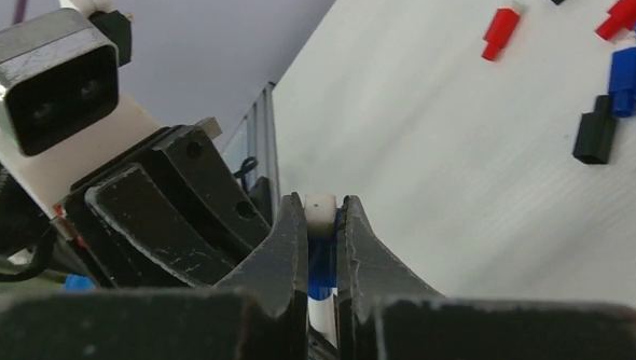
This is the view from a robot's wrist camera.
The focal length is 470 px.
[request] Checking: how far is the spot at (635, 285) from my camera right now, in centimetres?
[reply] about 19.0 cm
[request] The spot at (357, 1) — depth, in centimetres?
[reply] about 55.4 cm
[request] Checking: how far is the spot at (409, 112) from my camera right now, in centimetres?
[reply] about 37.5 cm
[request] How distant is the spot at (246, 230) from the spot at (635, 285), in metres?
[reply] about 0.161 m
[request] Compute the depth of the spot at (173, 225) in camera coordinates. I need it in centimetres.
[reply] about 17.8 cm
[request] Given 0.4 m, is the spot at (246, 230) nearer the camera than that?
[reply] yes
